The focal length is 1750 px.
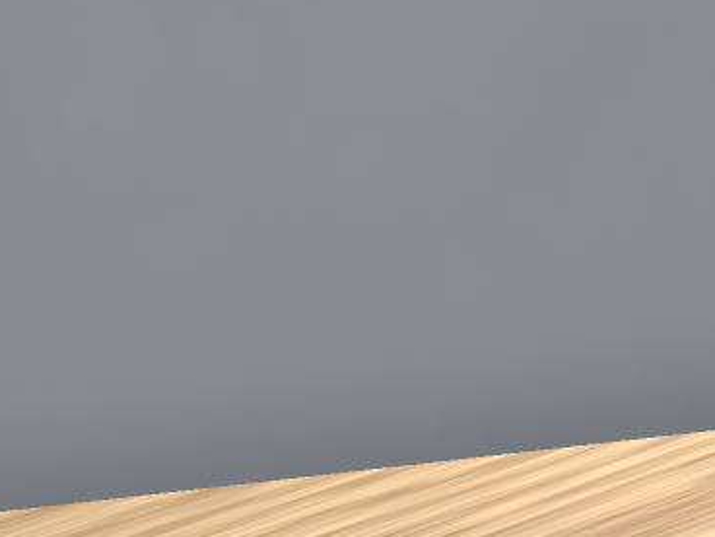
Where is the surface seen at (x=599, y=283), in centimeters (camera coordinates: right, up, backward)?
(7.2, -0.4, -52.1)

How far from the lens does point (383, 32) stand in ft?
1.635

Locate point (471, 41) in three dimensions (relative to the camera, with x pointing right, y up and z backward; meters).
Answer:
(0.032, 0.064, -0.499)

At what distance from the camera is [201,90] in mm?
503

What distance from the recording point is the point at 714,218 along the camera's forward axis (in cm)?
51.5

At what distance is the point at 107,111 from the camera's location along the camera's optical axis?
0.505 m

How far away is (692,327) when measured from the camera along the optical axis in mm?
525

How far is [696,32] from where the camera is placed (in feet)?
1.635

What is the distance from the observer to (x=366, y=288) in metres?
0.522

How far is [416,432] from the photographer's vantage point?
53.6 cm

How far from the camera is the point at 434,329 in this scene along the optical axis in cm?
52.6
